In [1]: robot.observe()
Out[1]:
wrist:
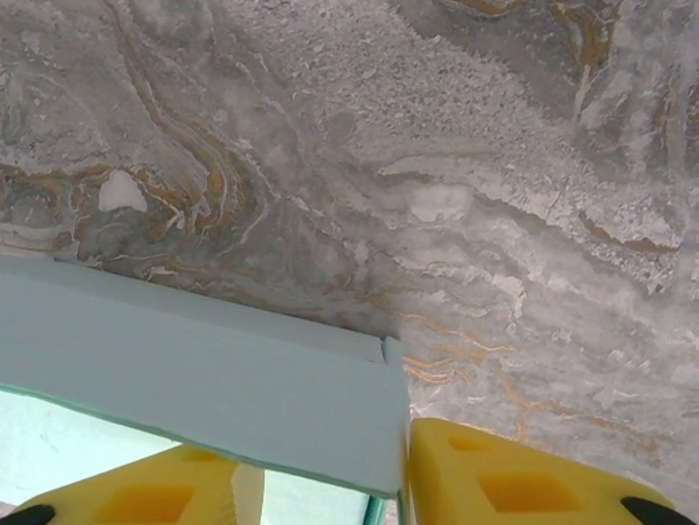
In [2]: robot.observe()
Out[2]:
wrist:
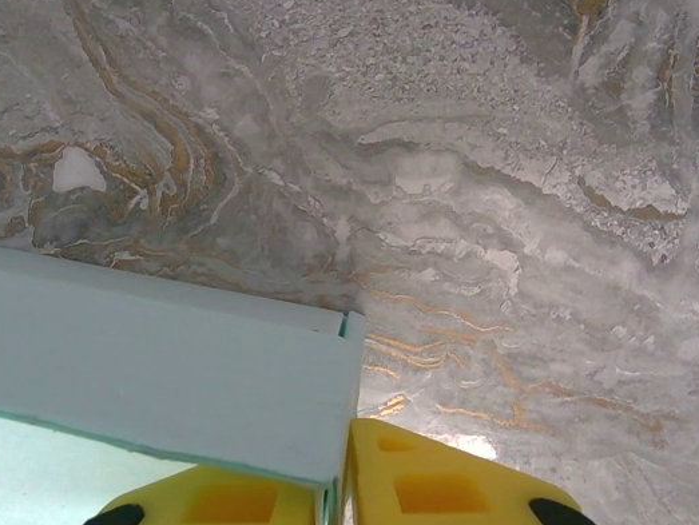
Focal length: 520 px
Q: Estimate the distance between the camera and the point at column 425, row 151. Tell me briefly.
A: Close to 19.1 centimeters.
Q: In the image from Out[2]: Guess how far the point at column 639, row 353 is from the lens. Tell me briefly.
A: About 19.8 centimeters.
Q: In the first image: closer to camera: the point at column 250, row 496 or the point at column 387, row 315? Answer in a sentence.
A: It looks like the point at column 250, row 496 is nearer.
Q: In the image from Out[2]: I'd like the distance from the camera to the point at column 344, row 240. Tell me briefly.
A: Maybe 19.6 centimeters.
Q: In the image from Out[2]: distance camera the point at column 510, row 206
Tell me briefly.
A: Roughly 19.3 centimeters from the viewpoint.
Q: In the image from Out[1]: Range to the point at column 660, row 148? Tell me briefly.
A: Roughly 20.4 centimeters from the viewpoint.
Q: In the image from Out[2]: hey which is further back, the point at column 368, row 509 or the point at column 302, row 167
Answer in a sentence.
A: The more distant is the point at column 302, row 167.
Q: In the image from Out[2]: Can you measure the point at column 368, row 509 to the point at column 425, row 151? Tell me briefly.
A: approx 14.8 centimeters
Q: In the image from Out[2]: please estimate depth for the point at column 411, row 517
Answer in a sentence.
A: The point at column 411, row 517 sits about 6.3 centimeters away.
